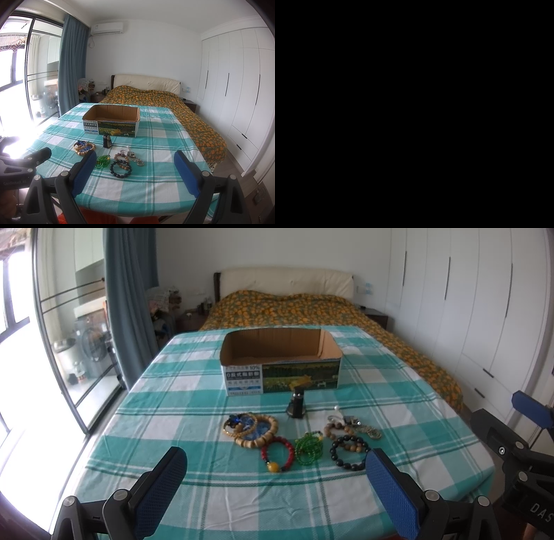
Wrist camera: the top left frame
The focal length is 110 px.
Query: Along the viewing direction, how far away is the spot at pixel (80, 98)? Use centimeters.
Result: Close to 220.8 centimeters.
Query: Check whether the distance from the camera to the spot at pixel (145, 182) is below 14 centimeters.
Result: No
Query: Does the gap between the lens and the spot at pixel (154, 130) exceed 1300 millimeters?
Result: No
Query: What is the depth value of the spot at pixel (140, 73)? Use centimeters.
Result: Roughly 263.2 centimeters from the viewpoint.
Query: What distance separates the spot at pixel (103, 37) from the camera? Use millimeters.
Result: It's 2286 millimeters away.
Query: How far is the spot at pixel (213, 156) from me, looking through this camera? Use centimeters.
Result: It's about 88.8 centimeters away.
